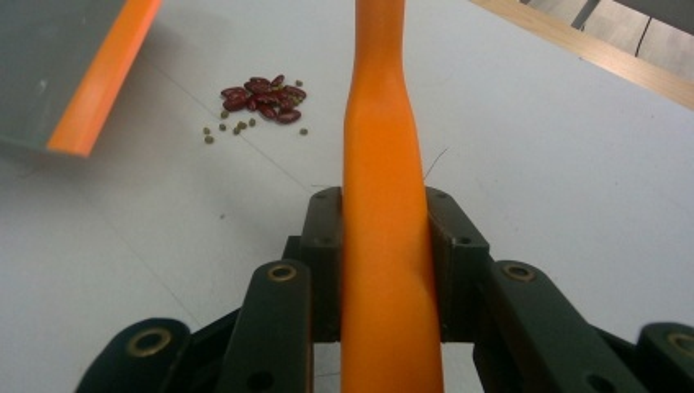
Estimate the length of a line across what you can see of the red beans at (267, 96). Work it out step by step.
True size ≈ 4.9 cm
Edges: (231, 87), (298, 104)
Size in pixels = √((298 - 231)² + (104 - 87)²) = 69 px
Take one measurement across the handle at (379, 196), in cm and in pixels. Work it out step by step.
True size ≈ 2.2 cm
Edges: (342, 196), (424, 196)
Size in pixels = 424 - 342 = 82 px
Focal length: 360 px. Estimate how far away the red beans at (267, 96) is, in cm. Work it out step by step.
Depth = focal length · true size / size in pixels = 360 · 4.9 / 69 = 25.6 cm
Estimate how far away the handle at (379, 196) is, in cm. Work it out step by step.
Depth = focal length · true size / size in pixels = 360 · 2.2 / 82 = 9.7 cm
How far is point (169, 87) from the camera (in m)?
0.251
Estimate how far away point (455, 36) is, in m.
0.335
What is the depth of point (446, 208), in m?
0.092
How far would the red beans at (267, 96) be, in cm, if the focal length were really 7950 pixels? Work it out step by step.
Depth = focal length · true size / size in pixels = 7950 · 4.9 / 69 = 564.6 cm
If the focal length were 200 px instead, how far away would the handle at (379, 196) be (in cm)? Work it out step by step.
Depth = focal length · true size / size in pixels = 200 · 2.2 / 82 = 5.4 cm
